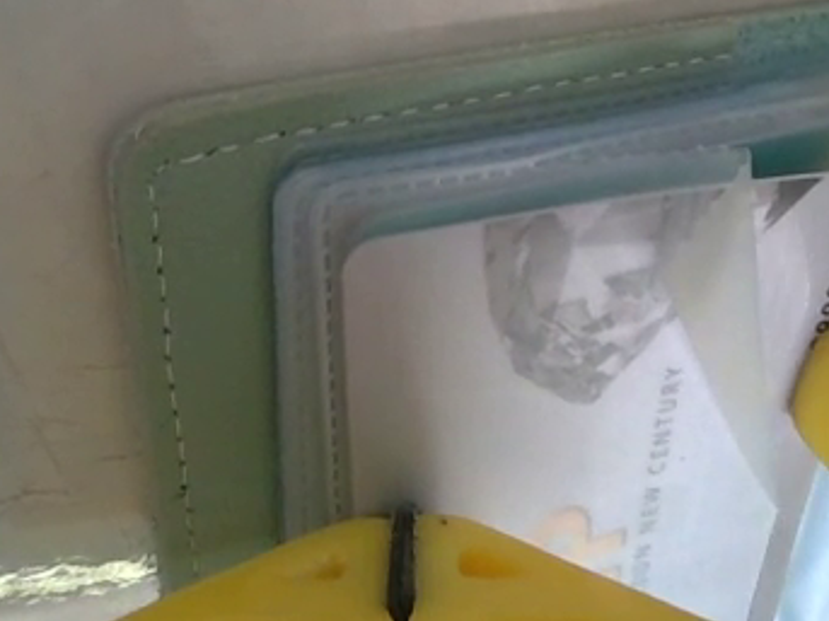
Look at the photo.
**A vertical line starts at the photo's centre and slides sideways. To reach a side edge without ever crossing the white card near 605,424, which way should it slide, left or right?**
left

**If you pull the card holder near 216,327 toward the centre of the photo, on which side of it are you, right or left?**
right

